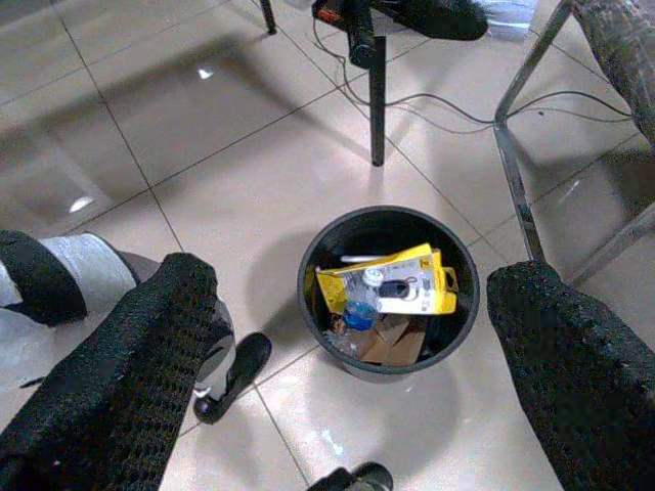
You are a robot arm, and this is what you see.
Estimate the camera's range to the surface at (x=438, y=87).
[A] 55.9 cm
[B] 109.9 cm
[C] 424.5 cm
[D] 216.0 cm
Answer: B
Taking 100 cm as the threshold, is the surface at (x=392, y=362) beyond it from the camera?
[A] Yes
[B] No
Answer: B
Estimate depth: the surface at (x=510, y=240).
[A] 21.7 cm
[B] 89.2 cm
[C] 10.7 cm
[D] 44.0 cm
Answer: B
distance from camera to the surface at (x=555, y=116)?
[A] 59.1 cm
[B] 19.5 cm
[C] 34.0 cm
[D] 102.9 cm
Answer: D
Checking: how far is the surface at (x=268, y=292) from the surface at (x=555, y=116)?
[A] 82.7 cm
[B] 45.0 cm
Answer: A
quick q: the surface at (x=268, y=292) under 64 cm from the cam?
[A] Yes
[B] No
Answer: B
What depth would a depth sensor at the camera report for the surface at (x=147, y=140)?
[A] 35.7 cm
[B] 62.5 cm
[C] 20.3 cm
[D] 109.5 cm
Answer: D
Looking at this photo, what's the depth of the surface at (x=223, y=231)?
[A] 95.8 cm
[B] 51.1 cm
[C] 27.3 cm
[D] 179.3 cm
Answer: A
